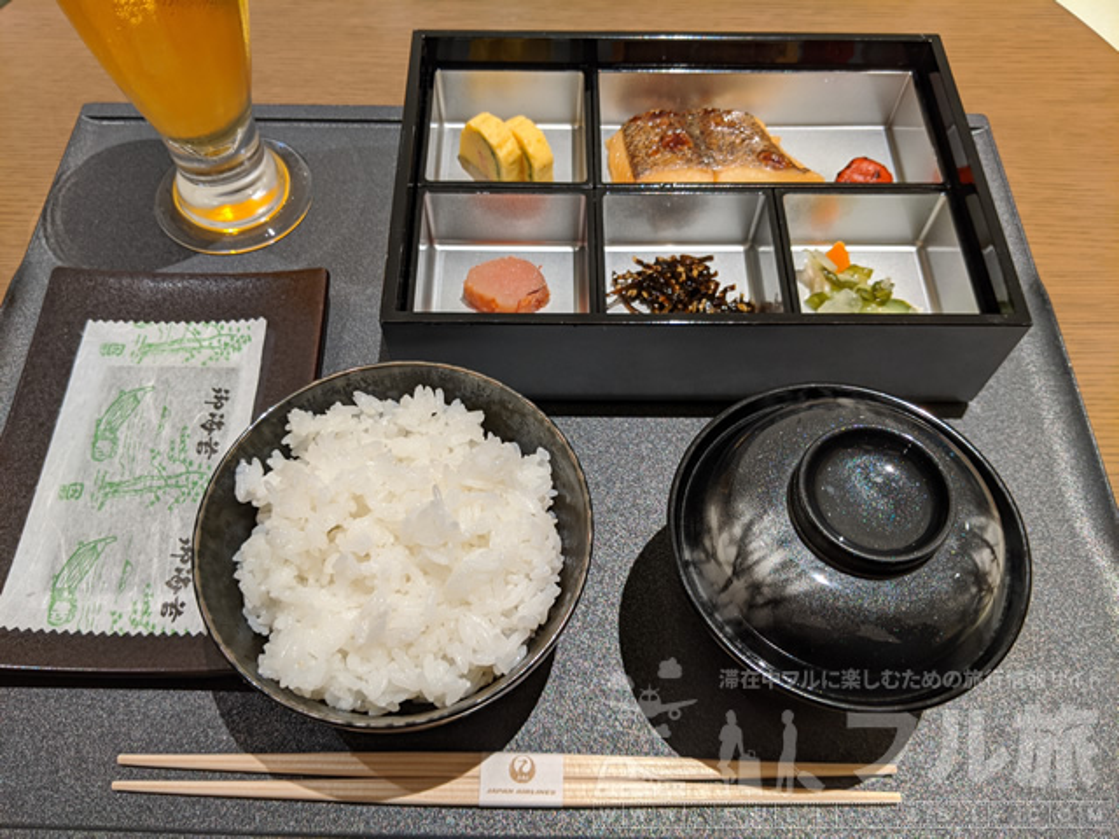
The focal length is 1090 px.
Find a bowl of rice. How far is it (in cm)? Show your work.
Location: (394, 547)
Edge pixels: (205, 614), (583, 474)
Span in pixels = sqrt((583 - 205)^2 + (614 - 474)^2) = 403 px
Real span: about 10.9 cm
Depth = focal length * real span / span in pixels = 1090 * 10.9 / 403 = 29.5 cm
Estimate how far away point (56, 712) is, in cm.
31.7
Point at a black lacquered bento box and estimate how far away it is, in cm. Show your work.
Location: (701, 221)
Edge pixels: (397, 200), (1000, 236)
Span in pixels = sqrt((1000 - 397)^2 + (236 - 200)^2) = 604 px
Real span: about 22.1 cm
Depth = focal length * real span / span in pixels = 1090 * 22.1 / 604 = 39.9 cm
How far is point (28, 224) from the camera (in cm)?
42.1
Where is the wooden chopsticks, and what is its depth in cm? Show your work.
Location: (469, 780)
Edge pixels: (112, 787), (896, 794)
Span in pixels = sqrt((896 - 112)^2 + (794 - 787)^2) = 784 px
Real span: about 22.0 cm
Depth = focal length * real span / span in pixels = 1090 * 22.0 / 784 = 30.6 cm
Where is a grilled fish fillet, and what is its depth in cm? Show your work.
Location: (700, 149)
Edge pixels: (607, 144), (822, 177)
Span in pixels = sqrt((822 - 607)^2 + (177 - 144)^2) = 218 px
Real span: about 8.3 cm
Depth = focal length * real span / span in pixels = 1090 * 8.3 / 218 = 41.5 cm
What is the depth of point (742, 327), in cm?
34.0
